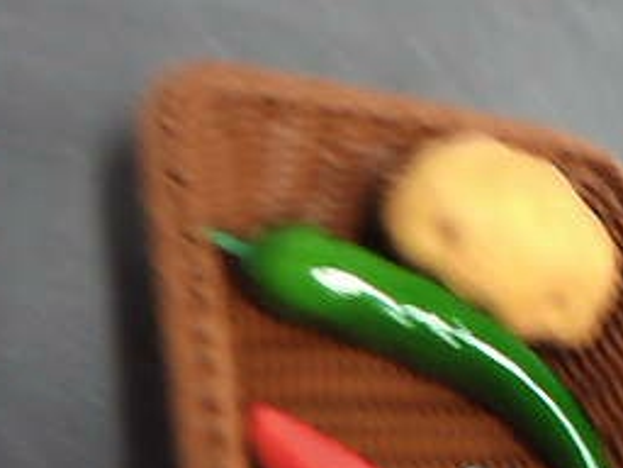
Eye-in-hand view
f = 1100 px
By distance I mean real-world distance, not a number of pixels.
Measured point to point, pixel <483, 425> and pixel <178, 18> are 8.7 inches apart.
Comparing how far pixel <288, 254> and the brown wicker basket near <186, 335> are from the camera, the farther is pixel <288, 254>.
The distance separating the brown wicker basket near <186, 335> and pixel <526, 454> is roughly 5.5 inches.
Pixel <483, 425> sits 14.6 inches from the camera.
